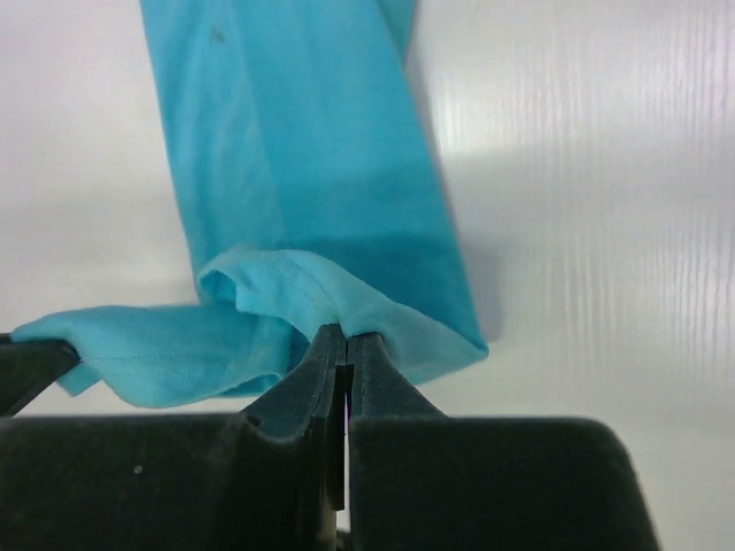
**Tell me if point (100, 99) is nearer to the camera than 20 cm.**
No.

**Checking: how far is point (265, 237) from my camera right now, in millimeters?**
271 mm from the camera.

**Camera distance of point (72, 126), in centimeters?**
Looks like 32.3 cm.

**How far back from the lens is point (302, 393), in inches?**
The camera is 3.5 in from point (302, 393).

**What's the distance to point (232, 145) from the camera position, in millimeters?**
The camera is 268 mm from point (232, 145).

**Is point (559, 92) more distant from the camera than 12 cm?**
Yes.

